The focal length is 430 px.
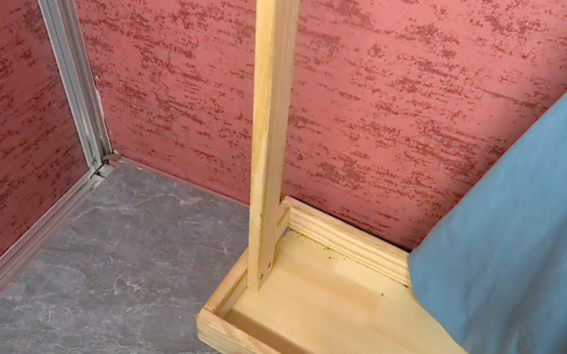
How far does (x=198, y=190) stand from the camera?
0.72 metres

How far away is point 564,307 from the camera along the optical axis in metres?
0.39

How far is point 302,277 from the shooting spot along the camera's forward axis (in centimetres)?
61.1

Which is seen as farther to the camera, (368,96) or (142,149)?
(142,149)

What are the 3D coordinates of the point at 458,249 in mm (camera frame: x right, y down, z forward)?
(212, 85, 517)

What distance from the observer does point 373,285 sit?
2.013 feet

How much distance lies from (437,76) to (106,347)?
0.49 m

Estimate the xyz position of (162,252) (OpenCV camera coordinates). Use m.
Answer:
(-0.181, 0.107, 0.626)

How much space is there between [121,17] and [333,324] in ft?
1.60

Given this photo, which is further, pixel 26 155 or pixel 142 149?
pixel 142 149

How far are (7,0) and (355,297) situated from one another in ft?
1.90

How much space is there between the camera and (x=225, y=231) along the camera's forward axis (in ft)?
2.19

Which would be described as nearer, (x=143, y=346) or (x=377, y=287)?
(x=143, y=346)

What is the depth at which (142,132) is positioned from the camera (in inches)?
29.19

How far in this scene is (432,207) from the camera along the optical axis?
1.942 ft

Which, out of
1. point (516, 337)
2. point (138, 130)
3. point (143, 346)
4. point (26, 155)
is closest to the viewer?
point (516, 337)

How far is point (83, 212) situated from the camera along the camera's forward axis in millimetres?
667

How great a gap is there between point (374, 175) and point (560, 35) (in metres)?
0.25

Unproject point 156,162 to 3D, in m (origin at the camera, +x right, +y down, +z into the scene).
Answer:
(-0.227, -0.019, 0.771)

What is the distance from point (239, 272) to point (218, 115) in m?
0.23

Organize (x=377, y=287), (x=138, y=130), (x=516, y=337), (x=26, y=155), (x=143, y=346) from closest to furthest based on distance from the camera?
1. (x=516, y=337)
2. (x=143, y=346)
3. (x=377, y=287)
4. (x=26, y=155)
5. (x=138, y=130)

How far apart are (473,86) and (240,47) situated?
0.28 m

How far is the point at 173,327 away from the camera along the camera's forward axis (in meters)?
0.54
